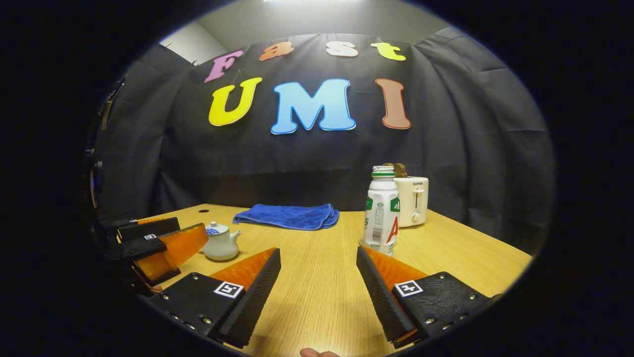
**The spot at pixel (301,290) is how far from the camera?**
18.6 centimeters

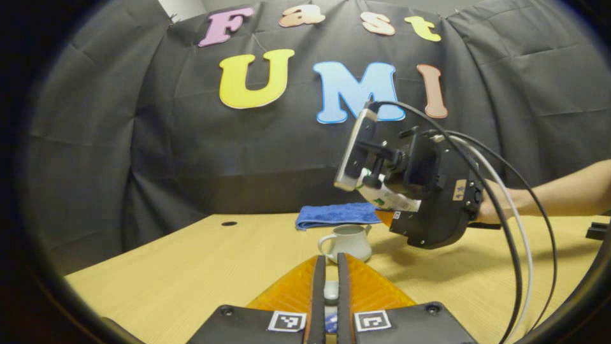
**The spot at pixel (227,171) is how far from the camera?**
76.8 centimeters

